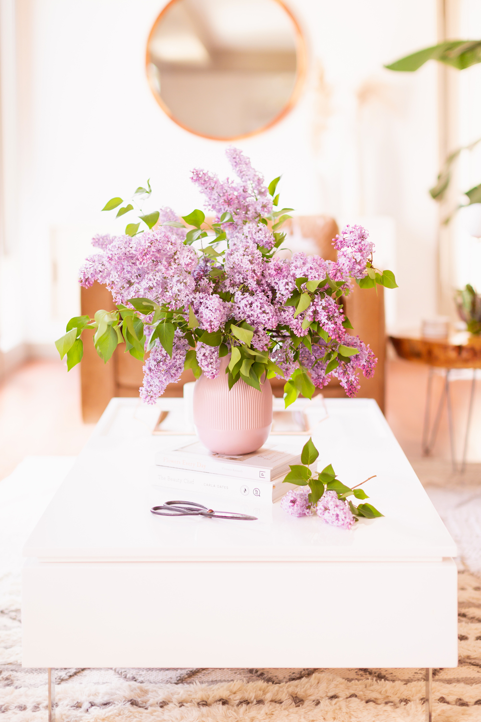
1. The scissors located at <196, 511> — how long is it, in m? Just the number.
0.2
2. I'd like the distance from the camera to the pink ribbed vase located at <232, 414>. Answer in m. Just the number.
2.0
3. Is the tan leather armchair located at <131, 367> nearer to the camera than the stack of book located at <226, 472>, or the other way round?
stack of book
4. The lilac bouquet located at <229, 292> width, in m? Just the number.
0.6
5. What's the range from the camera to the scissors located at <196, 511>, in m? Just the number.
1.8
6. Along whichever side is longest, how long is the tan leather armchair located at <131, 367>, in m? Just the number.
1.1
